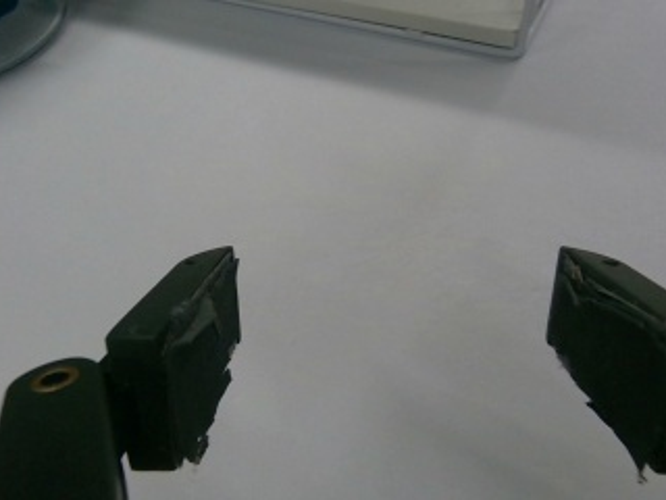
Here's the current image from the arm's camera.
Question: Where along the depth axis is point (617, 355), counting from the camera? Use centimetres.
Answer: 7.5

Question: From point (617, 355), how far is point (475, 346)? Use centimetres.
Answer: 8.7

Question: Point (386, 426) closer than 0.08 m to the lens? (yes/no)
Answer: No

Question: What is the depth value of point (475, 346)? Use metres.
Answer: 0.160

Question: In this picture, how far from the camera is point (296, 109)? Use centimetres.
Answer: 23.9

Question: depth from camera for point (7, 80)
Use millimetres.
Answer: 296

